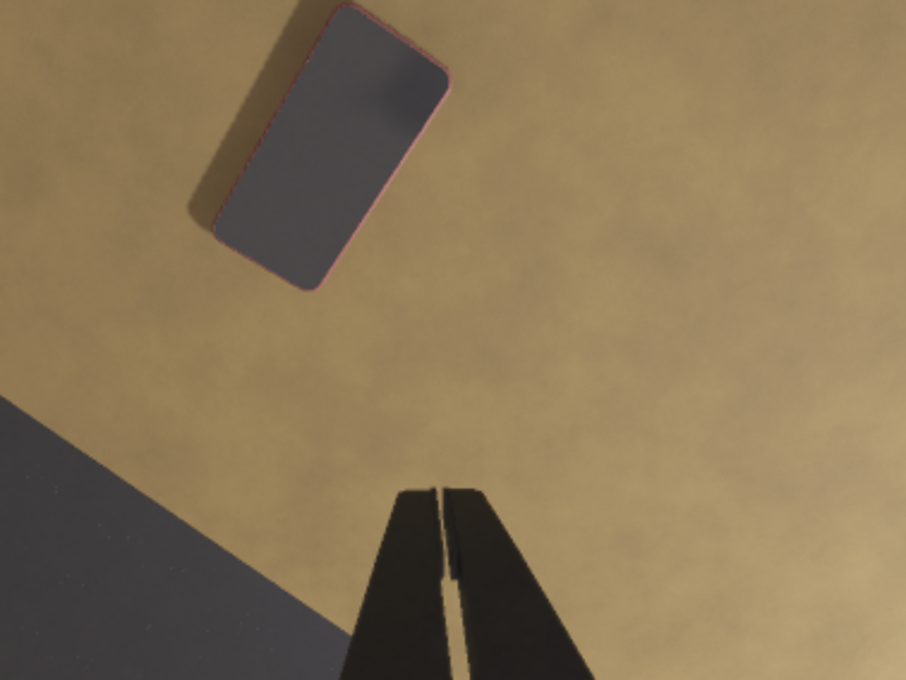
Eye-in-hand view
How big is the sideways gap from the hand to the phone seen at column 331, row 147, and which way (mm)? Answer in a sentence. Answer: Laterally, the phone seen at column 331, row 147 lies away from the gripper tips by 33 mm left.
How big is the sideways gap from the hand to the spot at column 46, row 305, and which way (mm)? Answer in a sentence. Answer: Laterally, the spot at column 46, row 305 lies away from the gripper tips by 200 mm left.
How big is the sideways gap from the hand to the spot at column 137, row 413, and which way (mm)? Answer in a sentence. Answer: Laterally, the spot at column 137, row 413 lies away from the gripper tips by 157 mm left.
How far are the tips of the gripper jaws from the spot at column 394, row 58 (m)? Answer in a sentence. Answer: The spot at column 394, row 58 sits 0.270 m from the gripper's fingertips.
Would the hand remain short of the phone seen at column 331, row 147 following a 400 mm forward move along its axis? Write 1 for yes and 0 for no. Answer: 0
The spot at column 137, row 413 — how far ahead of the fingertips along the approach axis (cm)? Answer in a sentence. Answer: Only counting the approach direction, the spot at column 137, row 413 is forward of the fingertip plane by 27.4 cm.
